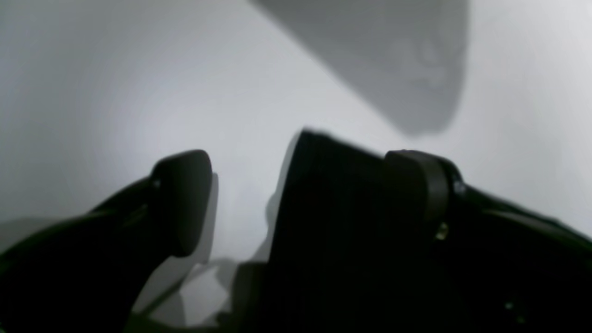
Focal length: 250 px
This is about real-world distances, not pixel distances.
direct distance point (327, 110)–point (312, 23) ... 6.2 cm.
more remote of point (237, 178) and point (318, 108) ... Point (318, 108).
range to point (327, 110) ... 16.0 cm.
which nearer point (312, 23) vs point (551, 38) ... Point (312, 23).
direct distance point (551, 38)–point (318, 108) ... 28.5 cm.
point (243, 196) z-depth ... 13.6 cm.
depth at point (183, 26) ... 14.2 cm.
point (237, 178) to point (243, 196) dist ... 1.0 cm.
